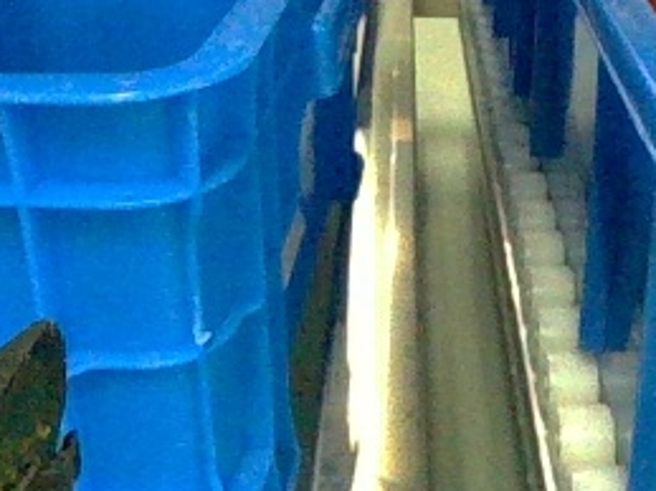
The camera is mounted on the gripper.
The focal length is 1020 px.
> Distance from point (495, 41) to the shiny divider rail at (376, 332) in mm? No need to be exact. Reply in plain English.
About 382 millimetres, straight-line.
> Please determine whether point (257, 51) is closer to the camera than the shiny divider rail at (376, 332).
yes
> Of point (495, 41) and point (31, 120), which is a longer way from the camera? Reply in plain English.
Point (495, 41), by depth.
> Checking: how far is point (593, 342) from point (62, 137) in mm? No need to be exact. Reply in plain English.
The distance is about 274 millimetres.
